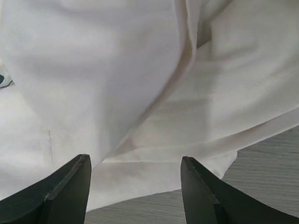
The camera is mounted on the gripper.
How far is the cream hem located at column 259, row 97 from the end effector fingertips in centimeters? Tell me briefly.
Estimated at 9.5 cm.
